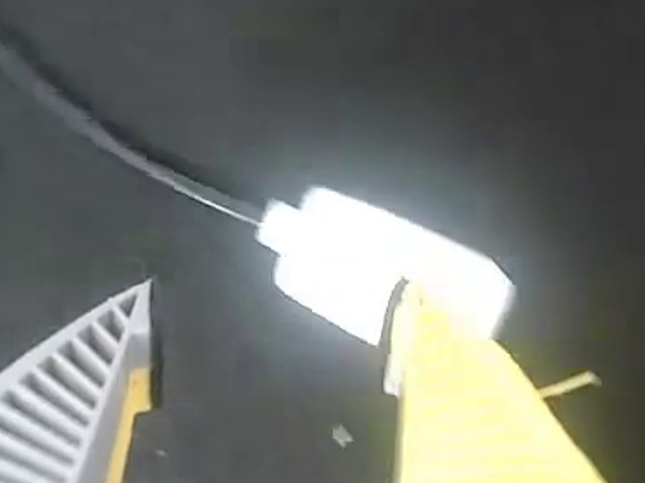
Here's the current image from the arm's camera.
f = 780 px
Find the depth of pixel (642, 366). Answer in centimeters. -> I'd say 21.9 centimeters.
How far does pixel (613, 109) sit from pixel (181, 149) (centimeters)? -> I get 11.0 centimeters.
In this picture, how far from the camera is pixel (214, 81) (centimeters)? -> It's about 19.7 centimeters away.
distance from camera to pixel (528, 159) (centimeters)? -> Around 20.8 centimeters.
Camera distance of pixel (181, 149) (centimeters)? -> The depth is 19.8 centimeters.
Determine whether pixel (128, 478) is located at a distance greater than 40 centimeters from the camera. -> no
